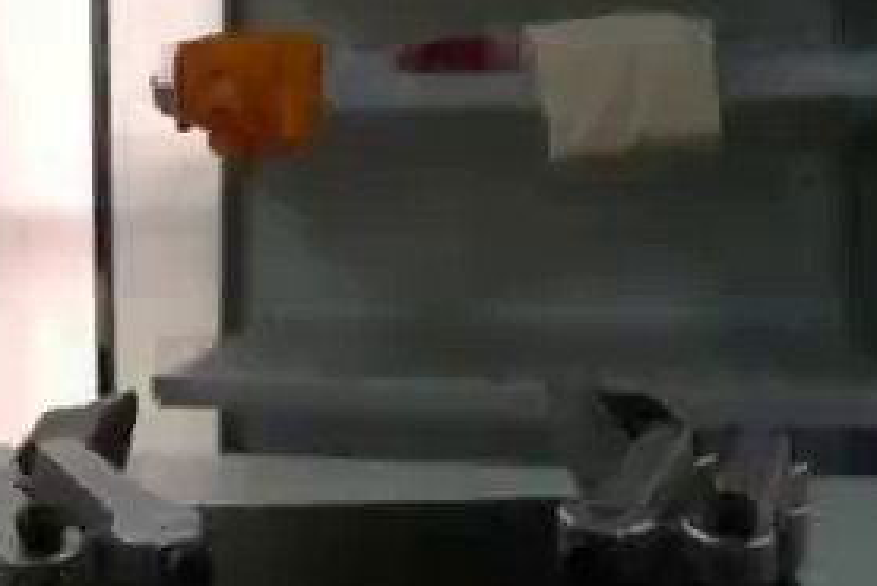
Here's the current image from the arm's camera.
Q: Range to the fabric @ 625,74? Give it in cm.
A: 117.6cm
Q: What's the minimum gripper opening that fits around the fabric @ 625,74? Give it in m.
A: 0.196m
